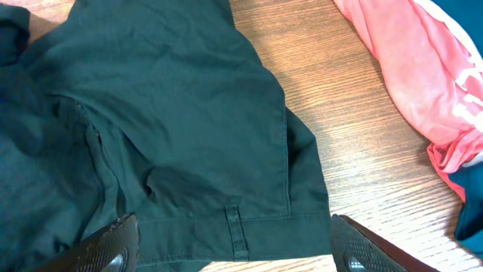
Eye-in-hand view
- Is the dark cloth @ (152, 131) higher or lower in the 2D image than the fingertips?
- higher
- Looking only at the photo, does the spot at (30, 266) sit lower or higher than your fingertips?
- lower
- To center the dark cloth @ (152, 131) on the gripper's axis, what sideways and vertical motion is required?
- 0.096 metres to the left, 0.036 metres down
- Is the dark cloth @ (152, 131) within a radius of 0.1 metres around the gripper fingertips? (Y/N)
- N
